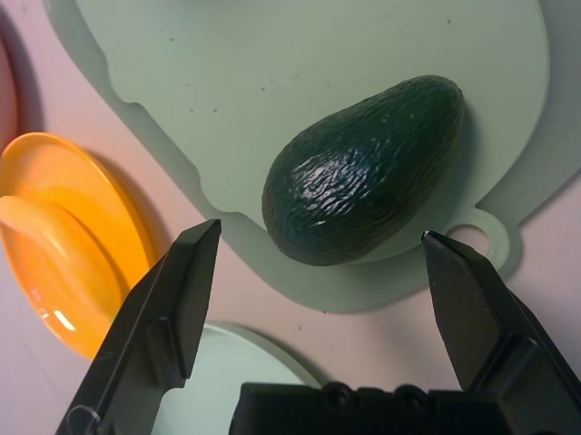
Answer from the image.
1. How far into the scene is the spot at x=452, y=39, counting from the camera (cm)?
14.5 cm or so.
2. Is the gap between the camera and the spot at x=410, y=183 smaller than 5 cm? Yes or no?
No.
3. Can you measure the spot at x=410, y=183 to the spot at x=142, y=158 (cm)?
The distance is about 20.0 cm.
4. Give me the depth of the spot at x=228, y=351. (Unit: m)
Close to 0.251 m.
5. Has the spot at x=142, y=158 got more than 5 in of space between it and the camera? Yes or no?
Yes.
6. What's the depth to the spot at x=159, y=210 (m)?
Looks like 0.261 m.
